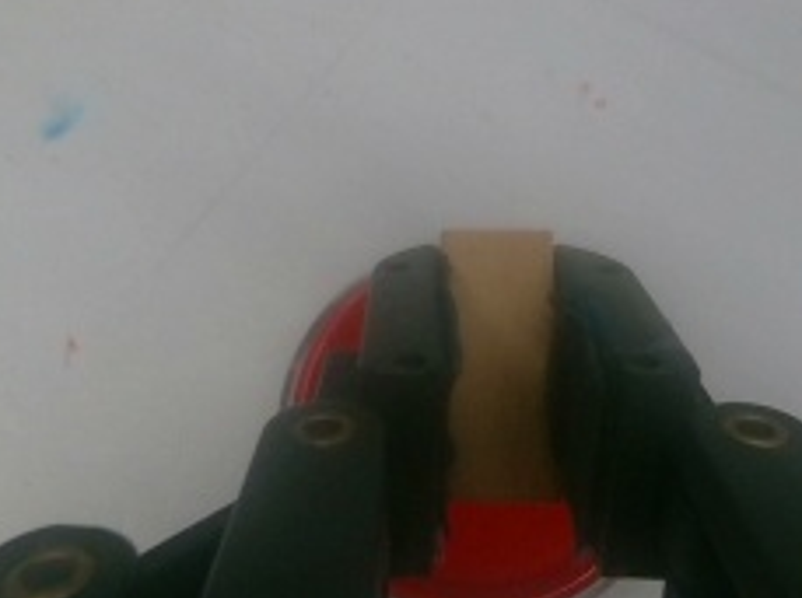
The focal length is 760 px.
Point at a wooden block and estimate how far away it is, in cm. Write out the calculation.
Pixel: (502, 470)
Edge pixels: (497, 231), (504, 496)
Size in pixels = sqrt((504 - 497)**2 + (496 - 231)**2) = 265 px
Actual size ~ 3.3 cm
Distance = focal length * actual size / size in pixels = 760 * 3.3 / 265 = 9.5 cm
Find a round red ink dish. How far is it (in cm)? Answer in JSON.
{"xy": [513, 575], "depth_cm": 14.4}
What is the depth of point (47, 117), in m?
0.19
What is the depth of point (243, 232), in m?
0.18
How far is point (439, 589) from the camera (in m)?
0.14
